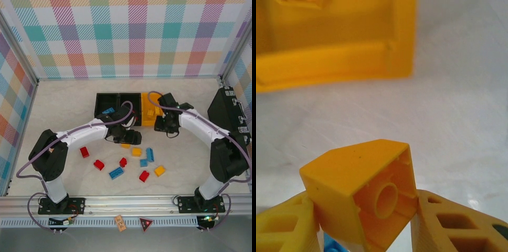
<question>Camera distance of the gripped brick seen at (356, 184)? (Unit: inches) Number only.</question>
<answer>2.6</answer>
<question>Does the surface at (403, 194) appear closer to the camera than the surface at (269, 162) in this picture? (Y/N)</question>
<answer>Y</answer>
<question>Estimate depth: the surface at (309, 81). (Unit: inches) Number only.</question>
<answer>5.3</answer>
<question>What distance separates the surface at (416, 97) from the camera? (Unit: inches) Number only.</question>
<answer>6.4</answer>
<question>From where the camera stands, is the surface at (342, 173) or the surface at (485, 130) closer?</question>
<answer>surface at (342, 173)</answer>
<question>what is distance of the surface at (310, 34) to the camera
(Unit: inches) Number only.</question>
<answer>6.2</answer>
<question>Distance between the surface at (403, 194) and the gripped brick seen at (356, 184) please
(Unit: inches) Number only.</question>
<answer>1.1</answer>
